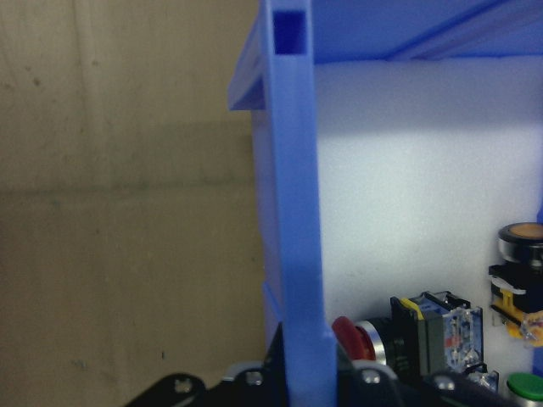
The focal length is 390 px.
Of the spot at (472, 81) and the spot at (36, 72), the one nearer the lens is the spot at (472, 81).
